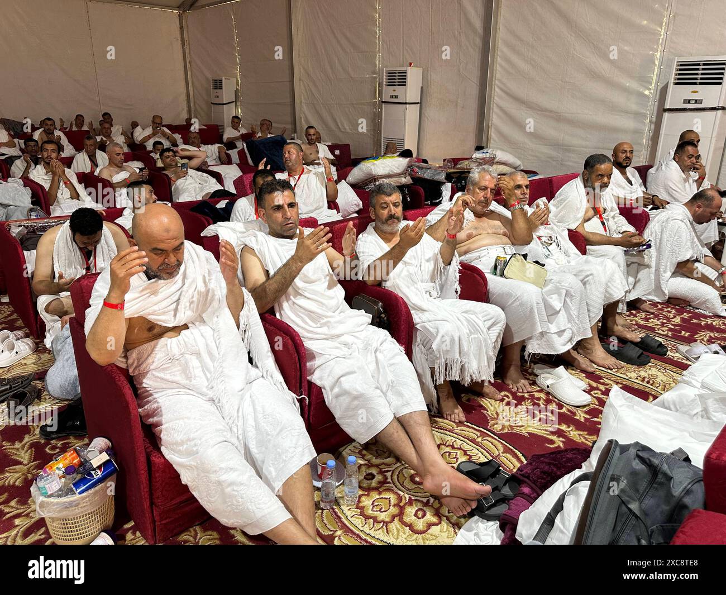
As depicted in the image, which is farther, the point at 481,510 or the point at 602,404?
the point at 602,404

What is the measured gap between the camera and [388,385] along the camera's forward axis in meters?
2.57

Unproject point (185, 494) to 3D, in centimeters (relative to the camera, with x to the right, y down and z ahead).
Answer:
(-70, 77, 211)

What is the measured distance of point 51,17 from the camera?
10.5 meters

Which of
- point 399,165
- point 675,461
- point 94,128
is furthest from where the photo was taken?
point 94,128

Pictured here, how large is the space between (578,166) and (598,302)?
3.79 m

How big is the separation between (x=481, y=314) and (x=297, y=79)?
27.0ft

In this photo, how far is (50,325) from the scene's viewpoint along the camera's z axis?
11.4ft

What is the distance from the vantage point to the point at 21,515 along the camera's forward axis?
2.23m

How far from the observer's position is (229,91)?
11648mm

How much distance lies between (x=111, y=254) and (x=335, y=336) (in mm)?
1726

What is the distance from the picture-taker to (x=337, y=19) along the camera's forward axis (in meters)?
9.00

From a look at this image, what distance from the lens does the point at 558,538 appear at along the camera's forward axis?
5.12 ft

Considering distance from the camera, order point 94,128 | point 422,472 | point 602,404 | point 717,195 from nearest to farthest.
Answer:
point 422,472 < point 602,404 < point 717,195 < point 94,128

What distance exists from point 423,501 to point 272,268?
1336mm

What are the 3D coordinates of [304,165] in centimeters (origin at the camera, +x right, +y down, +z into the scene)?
(-60, -135, 549)

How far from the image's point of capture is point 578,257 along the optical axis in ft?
13.1

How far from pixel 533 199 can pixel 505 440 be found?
256cm

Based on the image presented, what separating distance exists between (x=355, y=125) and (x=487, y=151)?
328 centimetres

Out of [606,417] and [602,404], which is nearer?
[606,417]

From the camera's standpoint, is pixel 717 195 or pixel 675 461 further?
pixel 717 195

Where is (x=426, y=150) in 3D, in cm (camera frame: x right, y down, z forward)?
(97, -226, 826)

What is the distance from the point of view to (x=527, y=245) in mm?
3895
